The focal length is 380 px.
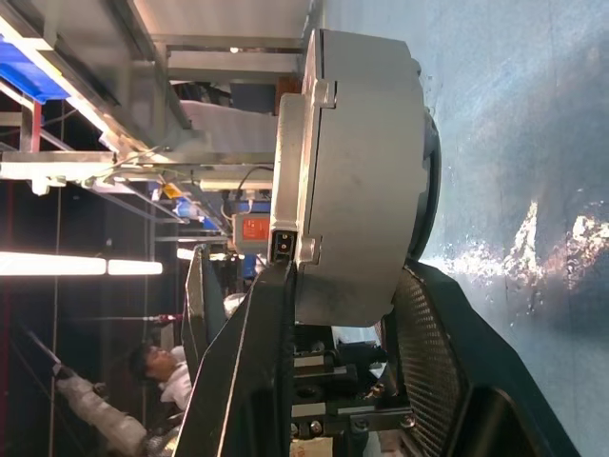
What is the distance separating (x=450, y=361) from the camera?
0.063 meters

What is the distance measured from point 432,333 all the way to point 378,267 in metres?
0.022

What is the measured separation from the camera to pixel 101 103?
0.684 m

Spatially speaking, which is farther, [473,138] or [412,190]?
[473,138]

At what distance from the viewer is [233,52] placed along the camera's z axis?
3.391 ft

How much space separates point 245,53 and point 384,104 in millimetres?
1076

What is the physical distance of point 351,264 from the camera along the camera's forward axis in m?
0.087

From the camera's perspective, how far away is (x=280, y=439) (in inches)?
2.48

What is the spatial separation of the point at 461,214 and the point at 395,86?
0.137m

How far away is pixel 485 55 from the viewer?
182 millimetres

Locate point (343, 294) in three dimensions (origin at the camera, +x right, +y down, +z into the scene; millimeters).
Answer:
(11, 16, 92)

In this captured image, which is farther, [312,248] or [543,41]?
[543,41]

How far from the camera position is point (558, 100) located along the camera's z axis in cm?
13.7

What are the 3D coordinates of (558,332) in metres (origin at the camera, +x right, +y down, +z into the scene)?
(0.097, 0.039, 0.139)

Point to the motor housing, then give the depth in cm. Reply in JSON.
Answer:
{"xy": [366, 181], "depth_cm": 8.3}

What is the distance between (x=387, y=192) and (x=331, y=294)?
0.092 feet

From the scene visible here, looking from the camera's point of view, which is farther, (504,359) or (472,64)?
(472,64)

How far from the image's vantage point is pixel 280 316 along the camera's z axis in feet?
0.230
